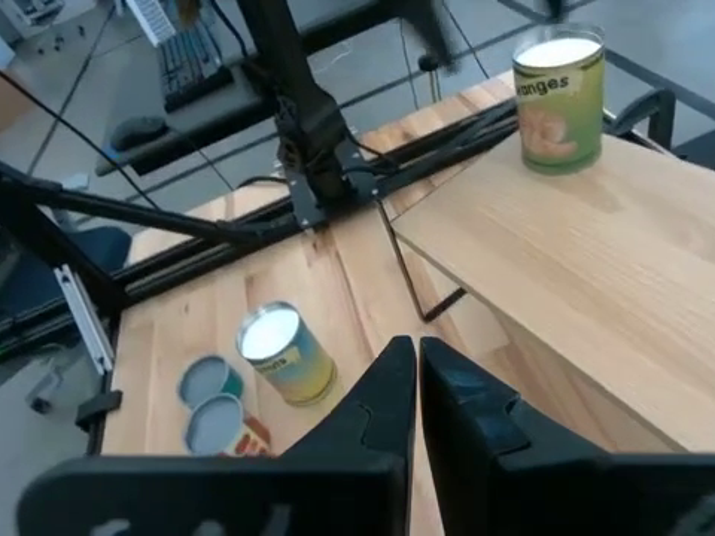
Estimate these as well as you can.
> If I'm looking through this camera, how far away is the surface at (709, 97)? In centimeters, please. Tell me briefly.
The scene depth at the surface at (709, 97) is 185.7 cm.
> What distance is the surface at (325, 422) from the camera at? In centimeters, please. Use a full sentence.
The surface at (325, 422) lies at roughly 6.6 cm from the camera.
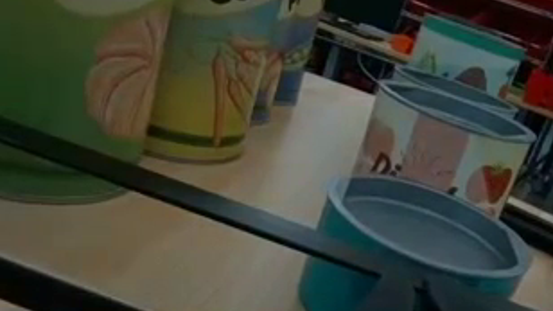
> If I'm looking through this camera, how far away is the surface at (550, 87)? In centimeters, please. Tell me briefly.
The scene depth at the surface at (550, 87) is 286.5 cm.
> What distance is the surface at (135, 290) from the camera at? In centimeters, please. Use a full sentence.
The surface at (135, 290) lies at roughly 16.1 cm from the camera.
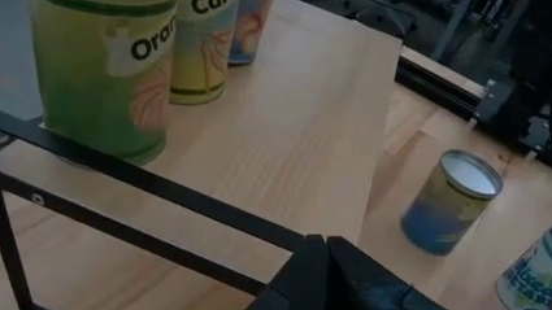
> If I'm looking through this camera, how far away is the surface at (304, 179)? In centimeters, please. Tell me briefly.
The scene depth at the surface at (304, 179) is 26.8 cm.
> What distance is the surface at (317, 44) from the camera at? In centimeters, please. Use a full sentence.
The surface at (317, 44) lies at roughly 43.6 cm from the camera.
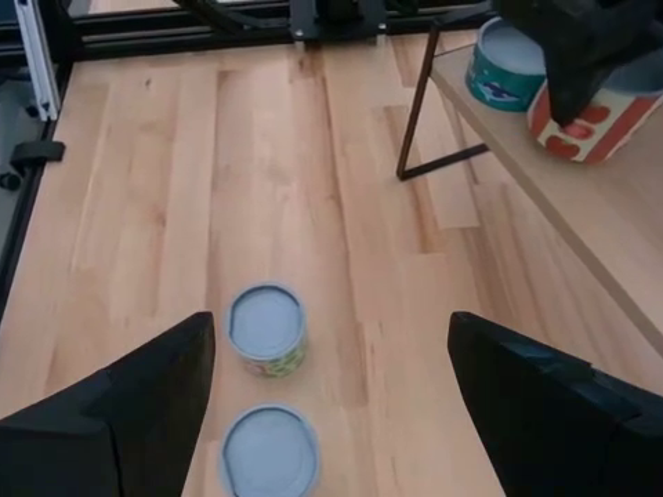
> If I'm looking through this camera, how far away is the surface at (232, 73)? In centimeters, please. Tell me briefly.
The scene depth at the surface at (232, 73) is 56.7 cm.
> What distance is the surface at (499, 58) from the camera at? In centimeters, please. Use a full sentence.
The surface at (499, 58) lies at roughly 31.5 cm from the camera.
